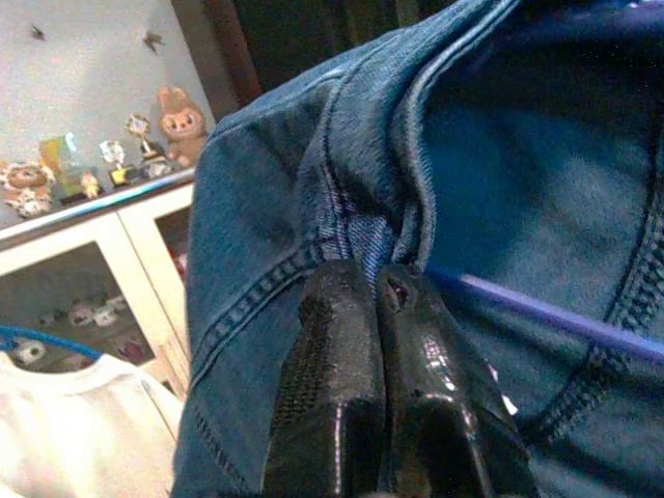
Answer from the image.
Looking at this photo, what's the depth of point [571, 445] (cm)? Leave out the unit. 11.7
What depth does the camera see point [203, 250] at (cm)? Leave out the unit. 15.0
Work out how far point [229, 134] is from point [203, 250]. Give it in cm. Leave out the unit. 4.2
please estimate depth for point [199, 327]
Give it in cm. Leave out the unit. 14.9
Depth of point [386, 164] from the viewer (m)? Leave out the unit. 0.095
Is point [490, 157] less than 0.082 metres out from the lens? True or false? False.
